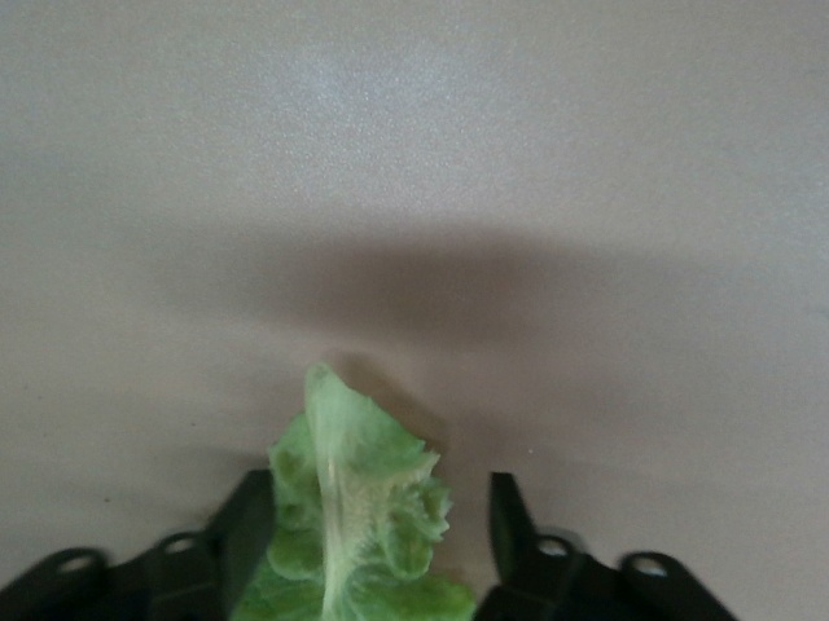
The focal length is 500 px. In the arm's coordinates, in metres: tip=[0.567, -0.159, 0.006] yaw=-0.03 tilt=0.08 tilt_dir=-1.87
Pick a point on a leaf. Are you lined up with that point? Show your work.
Leaf: at (350, 529)
Where the gripper would land: (384, 495)
Error right in the picture ≈ -0.010 m
Error up in the picture ≈ -0.005 m
Picture right, in the arm's axes = (cos(yaw), sin(yaw)) = (cos(-0.03), sin(-0.03)) = (1.000, -0.030)
Picture up, in the arm's axes = (-sin(yaw), cos(yaw)) = (0.030, 1.000)
Move = error right × picture right + error up × picture up = -0.010 × (1.000, -0.030) + (-0.005) × (0.030, 1.000) = (-0.010, -0.005) m
Target = tip + move = (0.567, -0.159) + (-0.010, -0.005) = (0.557, -0.164) m
Length of the move = √((-0.010)² + (-0.005)²) = 0.011 m
Lined up (within 0.02 m)? 0.011 < 0.02, so yes
